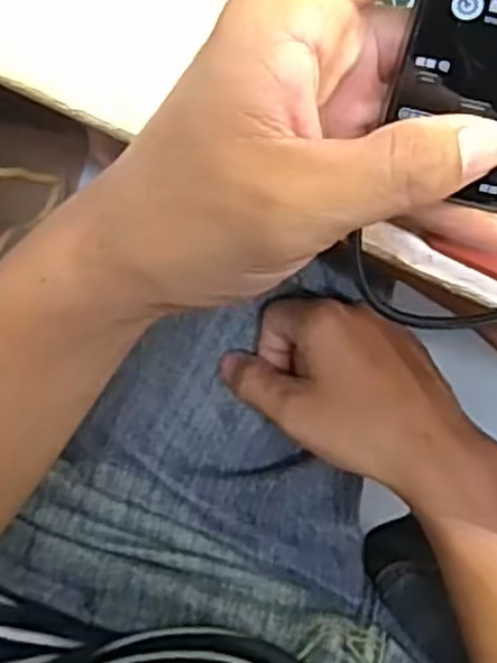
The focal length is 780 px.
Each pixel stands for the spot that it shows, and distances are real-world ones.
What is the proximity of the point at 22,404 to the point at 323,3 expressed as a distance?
0.145m

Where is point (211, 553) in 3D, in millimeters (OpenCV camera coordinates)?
(-16, 106, 428)

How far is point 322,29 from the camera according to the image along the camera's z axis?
17.4 centimetres

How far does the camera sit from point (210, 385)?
0.440 metres

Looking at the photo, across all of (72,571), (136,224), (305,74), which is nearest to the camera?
(305,74)

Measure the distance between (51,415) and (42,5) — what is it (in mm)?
130

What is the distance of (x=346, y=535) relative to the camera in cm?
45.9

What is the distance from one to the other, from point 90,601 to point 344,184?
0.310m

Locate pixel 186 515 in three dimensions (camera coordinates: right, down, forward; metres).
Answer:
(-0.030, 0.091, 0.444)

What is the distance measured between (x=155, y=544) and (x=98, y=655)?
0.166 ft

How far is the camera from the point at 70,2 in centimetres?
24.3

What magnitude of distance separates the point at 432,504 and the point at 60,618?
0.191 meters

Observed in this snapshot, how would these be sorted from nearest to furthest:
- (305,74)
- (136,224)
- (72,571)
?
(305,74), (136,224), (72,571)

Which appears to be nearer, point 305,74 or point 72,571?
point 305,74

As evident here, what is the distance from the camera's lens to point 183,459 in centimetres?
43.6

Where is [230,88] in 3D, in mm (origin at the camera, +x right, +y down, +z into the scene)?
(-4, -57, 178)

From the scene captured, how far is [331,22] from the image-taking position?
17.5 centimetres

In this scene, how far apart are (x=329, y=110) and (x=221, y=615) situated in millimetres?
276

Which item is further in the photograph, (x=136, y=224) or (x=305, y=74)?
(x=136, y=224)

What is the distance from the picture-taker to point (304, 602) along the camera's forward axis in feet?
1.359

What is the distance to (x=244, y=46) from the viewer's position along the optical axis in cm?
17.5

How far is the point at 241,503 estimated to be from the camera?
1.451 feet
